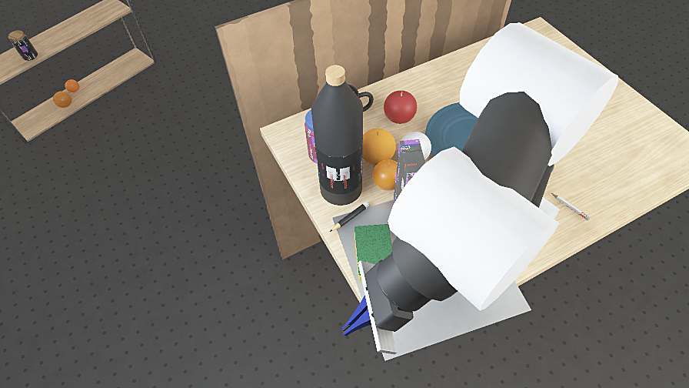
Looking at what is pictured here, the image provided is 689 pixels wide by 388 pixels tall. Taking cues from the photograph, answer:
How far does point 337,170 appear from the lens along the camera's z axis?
877 mm

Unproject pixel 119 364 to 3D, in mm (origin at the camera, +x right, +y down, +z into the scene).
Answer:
(-779, 590, 1657)

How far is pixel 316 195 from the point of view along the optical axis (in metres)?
0.988

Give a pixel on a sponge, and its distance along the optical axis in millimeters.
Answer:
(372,243), 889 millimeters

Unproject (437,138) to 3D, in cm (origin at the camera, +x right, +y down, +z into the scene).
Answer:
(20.4, -12.3, 105.5)

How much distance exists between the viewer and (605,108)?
43.68 inches

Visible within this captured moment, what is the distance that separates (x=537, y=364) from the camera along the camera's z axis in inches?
63.95

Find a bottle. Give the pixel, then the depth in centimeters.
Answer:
(338, 138), 80.5 centimeters

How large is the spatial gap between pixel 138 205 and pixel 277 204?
80.0cm

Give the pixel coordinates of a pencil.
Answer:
[571,207]

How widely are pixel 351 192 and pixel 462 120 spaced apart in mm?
337

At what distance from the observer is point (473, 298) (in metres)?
0.426

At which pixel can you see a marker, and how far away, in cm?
(351, 215), 94.2 cm

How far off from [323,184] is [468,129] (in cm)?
37.1

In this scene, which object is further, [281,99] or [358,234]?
[281,99]

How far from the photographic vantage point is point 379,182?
0.958 meters

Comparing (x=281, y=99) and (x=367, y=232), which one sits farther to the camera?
(x=281, y=99)

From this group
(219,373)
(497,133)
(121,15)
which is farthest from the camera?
(121,15)

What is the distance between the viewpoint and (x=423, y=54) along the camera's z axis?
1383 mm

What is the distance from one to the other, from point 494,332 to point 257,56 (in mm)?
1235

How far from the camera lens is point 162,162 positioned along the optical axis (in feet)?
7.109
